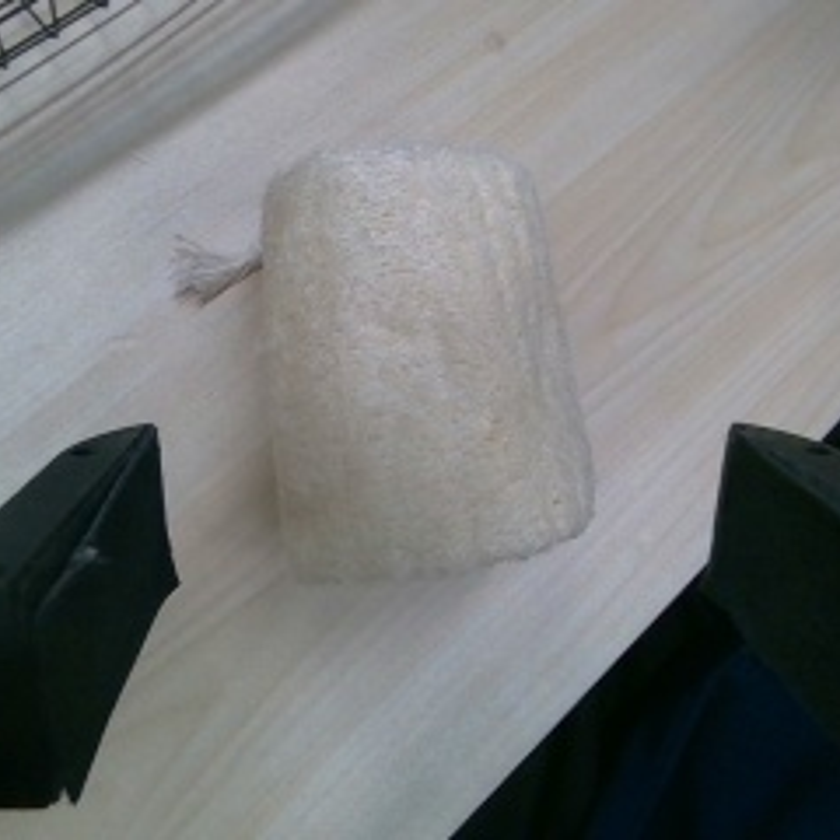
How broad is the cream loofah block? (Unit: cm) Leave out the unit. 5.5
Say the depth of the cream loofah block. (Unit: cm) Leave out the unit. 12.9
